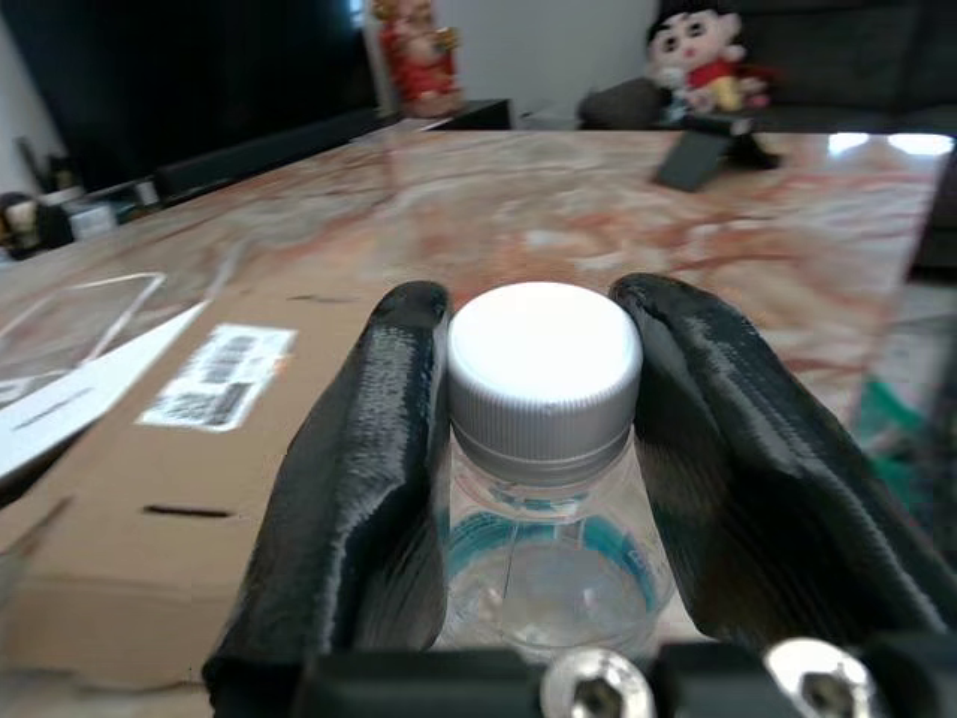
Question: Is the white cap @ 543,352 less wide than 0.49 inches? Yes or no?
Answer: No

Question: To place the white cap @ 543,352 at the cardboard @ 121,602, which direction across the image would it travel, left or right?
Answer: left

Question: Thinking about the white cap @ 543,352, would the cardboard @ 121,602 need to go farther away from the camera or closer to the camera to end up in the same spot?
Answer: closer

